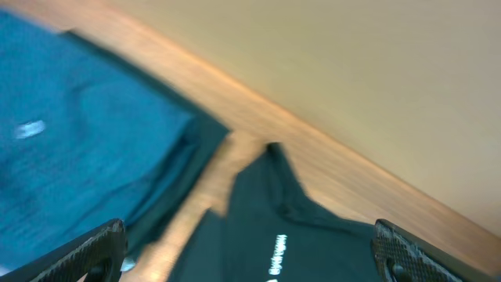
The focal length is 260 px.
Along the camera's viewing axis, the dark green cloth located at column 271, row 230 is 43 cm out.
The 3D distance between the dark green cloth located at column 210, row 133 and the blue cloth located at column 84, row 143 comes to 17 cm.
